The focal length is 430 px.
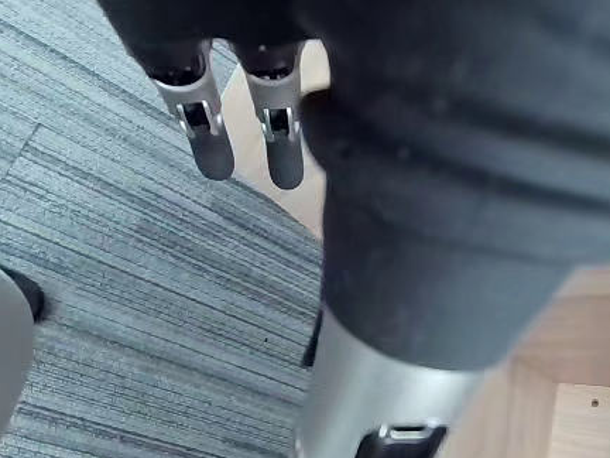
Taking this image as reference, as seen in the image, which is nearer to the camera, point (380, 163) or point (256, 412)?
point (380, 163)

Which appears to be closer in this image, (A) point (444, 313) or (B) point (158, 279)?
(A) point (444, 313)

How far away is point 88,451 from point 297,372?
0.902 feet

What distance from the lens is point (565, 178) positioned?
61mm

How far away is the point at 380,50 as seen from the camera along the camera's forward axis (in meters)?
0.068

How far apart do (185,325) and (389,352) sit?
0.555 m

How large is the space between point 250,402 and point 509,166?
0.587m

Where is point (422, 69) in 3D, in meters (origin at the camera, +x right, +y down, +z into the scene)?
(0.020, -0.026, 0.071)

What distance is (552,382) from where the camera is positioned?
73.6 centimetres

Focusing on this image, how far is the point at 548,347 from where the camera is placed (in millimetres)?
581

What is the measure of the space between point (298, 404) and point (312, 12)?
628 millimetres

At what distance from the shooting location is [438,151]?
0.074 metres

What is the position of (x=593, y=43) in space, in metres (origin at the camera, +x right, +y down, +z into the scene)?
(0.033, -0.021, 0.048)

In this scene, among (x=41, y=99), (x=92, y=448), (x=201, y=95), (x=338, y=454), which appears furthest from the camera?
(x=41, y=99)

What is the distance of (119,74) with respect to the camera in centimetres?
62.7

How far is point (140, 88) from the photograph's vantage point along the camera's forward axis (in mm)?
634

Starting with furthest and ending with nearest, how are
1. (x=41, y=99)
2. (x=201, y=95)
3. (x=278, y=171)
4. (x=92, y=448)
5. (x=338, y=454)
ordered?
(x=41, y=99), (x=92, y=448), (x=278, y=171), (x=201, y=95), (x=338, y=454)

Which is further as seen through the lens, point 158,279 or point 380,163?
point 158,279

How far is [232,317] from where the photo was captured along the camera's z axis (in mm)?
609

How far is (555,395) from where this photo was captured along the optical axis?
0.746 m

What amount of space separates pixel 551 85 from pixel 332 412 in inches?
2.51

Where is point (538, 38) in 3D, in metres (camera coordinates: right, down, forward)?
(0.035, -0.029, 0.064)

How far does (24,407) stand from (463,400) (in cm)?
56.4
